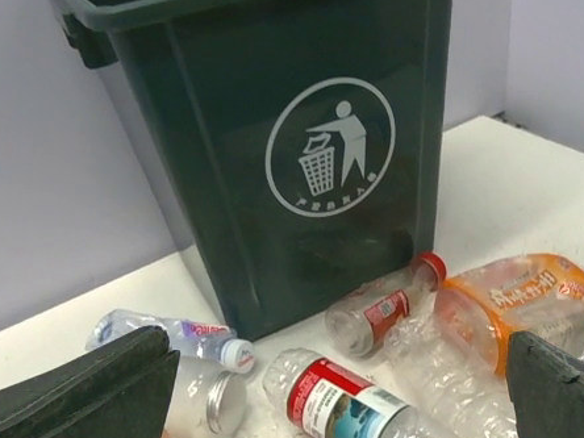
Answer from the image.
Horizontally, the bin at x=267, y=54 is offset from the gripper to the left.
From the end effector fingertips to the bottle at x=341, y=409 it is 311 mm.
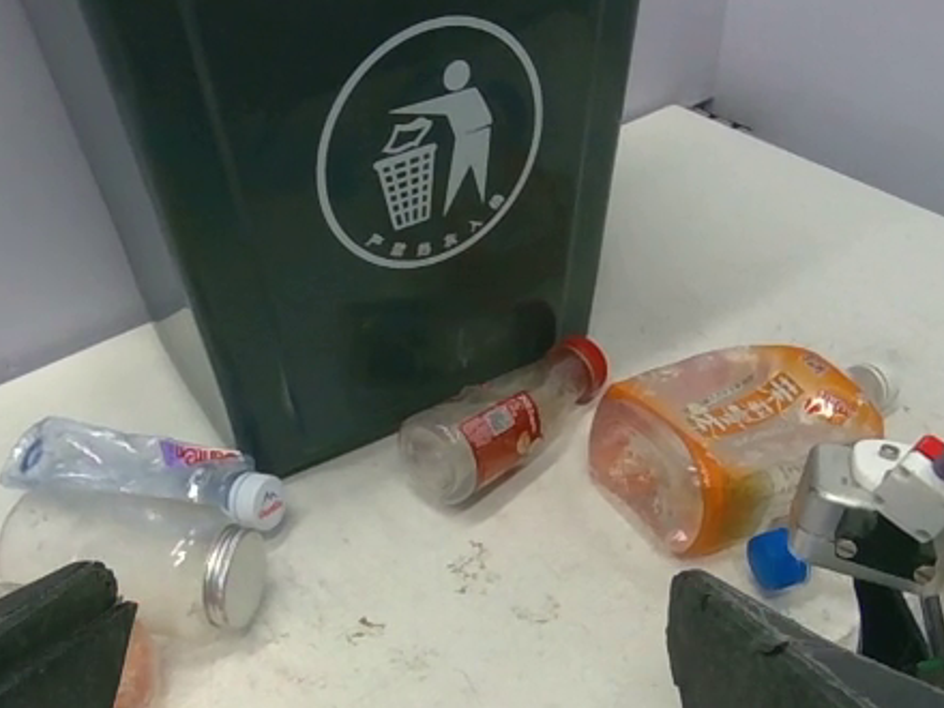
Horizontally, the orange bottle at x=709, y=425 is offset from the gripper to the right.
